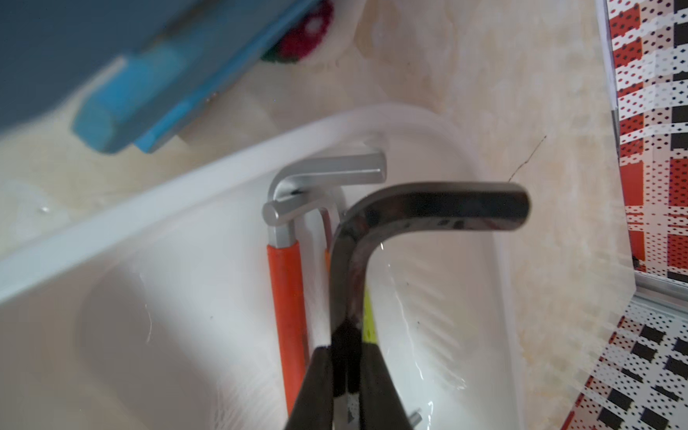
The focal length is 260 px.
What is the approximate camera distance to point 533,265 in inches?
9.74

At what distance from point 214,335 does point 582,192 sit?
0.342 metres

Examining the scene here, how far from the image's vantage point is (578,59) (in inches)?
8.67

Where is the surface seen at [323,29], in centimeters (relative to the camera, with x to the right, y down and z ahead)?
(-0.8, -7.1, 10.8)

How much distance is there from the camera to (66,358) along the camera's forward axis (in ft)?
0.312

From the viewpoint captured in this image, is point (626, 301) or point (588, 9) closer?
point (588, 9)

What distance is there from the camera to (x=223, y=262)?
0.112 metres

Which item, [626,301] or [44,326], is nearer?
[44,326]

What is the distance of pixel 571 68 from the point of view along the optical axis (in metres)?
0.218

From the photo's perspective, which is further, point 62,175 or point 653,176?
point 653,176

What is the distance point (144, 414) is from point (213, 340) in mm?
36

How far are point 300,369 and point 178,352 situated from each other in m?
0.055

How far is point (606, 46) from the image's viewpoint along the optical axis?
26.9cm

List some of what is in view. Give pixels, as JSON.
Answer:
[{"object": "black hex key", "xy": [432, 206]}, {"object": "white storage box", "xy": [210, 171]}]

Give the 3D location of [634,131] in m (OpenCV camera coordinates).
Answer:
(0.349, -0.094, 0.316)

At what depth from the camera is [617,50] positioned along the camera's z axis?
27.8 cm

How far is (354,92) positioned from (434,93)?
55mm

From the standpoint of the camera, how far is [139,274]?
3.86 inches
